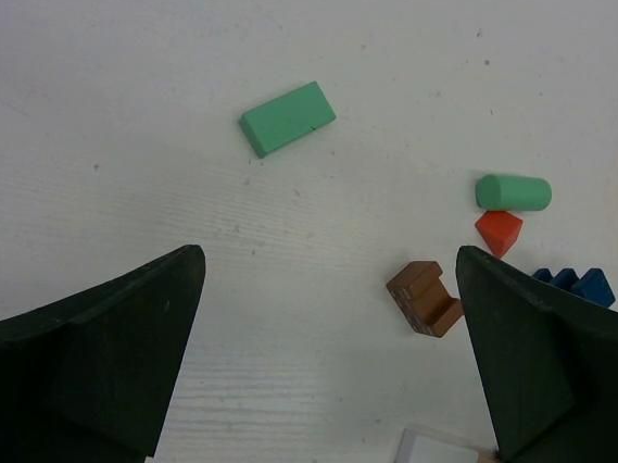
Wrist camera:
With the red block at (x=499, y=228) as the goal, is the required motion of the blue block at (x=593, y=288) to the left or to the right in the image?
(a) left
(b) right
a
Camera directions only: what left/right, up/down and forward/back move takes the rounded green block at (x=499, y=191) to the blue block at (x=593, y=288)?
(a) left: 2.7 in, then down: 2.9 in, then back: 0.6 in
(b) right: 2.7 in, then up: 2.9 in, then back: 0.6 in
(c) right: 2.7 in, then down: 2.9 in, then back: 0.6 in
(d) left: 2.7 in, then up: 2.9 in, then back: 0.6 in
c
Is the 0.7 in opening of the gripper wide enough for the red block at (x=499, y=228)?
(a) No
(b) Yes
a
Considering the gripper fingers open to 0.5 in, is the rounded green block at (x=499, y=191) too wide to fit between them?
(a) No
(b) Yes
b
Getting the brown block at (x=416, y=277) to the blue block at (x=593, y=288) means moving it which way on screen, right or left?
(a) left
(b) right
b
As the frame is displayed, does the rounded green block at (x=499, y=191) sit down or up from the brown block at (x=416, y=277)?
(a) down
(b) up
b
